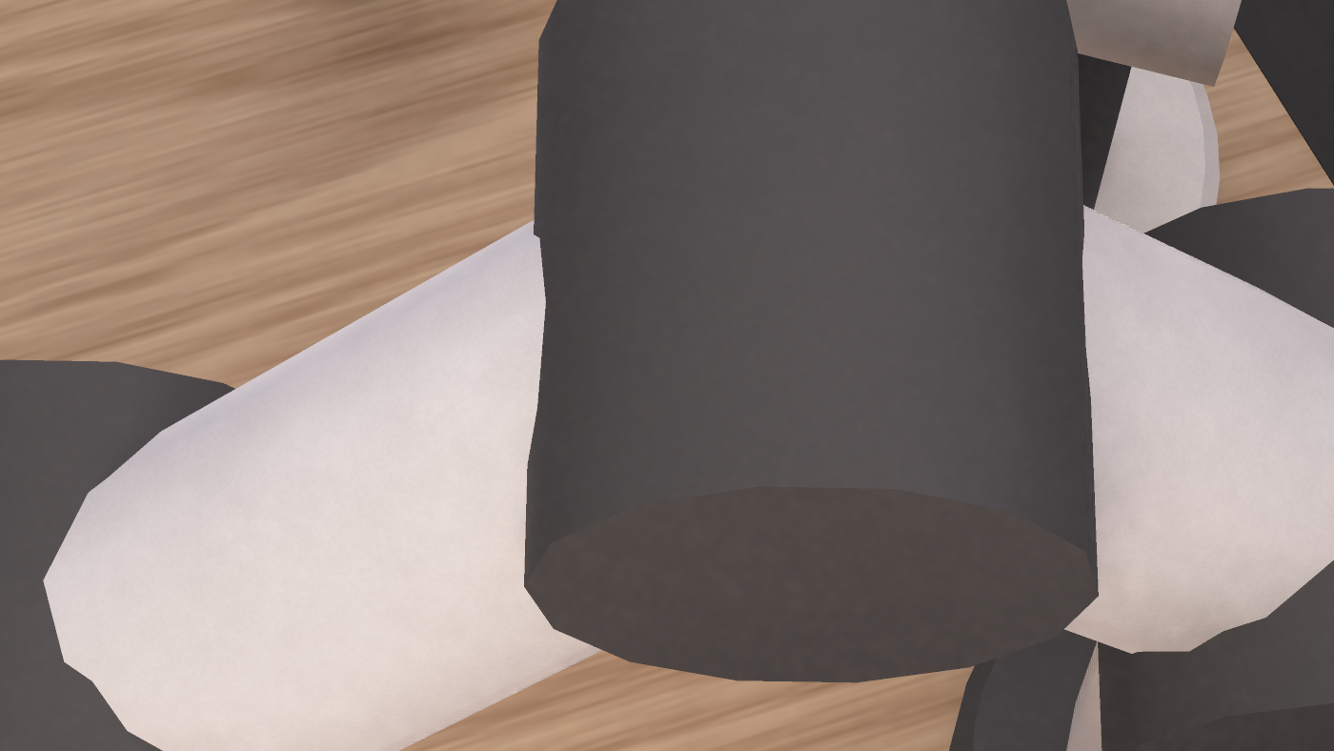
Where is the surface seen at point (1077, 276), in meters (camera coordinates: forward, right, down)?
(0.584, 0.065, -0.016)

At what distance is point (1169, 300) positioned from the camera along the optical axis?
2.002 ft

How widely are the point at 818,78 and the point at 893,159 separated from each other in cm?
1.8

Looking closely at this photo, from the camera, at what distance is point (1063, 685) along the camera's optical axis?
828 millimetres

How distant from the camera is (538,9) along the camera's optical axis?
93.5 cm

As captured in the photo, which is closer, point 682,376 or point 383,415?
point 682,376

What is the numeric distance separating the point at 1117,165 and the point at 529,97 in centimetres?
15.0

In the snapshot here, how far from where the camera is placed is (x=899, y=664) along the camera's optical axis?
2.006ft

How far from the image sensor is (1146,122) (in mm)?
885

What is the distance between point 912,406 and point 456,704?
0.385 ft

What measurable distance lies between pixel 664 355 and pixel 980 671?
0.965 feet

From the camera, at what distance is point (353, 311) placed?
901mm

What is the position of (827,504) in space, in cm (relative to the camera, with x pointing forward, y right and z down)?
(54.6, 2.4, 1.9)

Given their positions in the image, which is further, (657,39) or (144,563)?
(144,563)

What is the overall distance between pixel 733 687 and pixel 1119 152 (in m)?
0.157

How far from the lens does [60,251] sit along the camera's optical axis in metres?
0.907

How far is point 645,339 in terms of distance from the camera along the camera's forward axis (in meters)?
0.557

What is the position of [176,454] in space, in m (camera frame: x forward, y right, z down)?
(0.632, -0.084, 0.013)

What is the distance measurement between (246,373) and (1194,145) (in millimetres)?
234

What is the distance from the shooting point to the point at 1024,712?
0.825 m
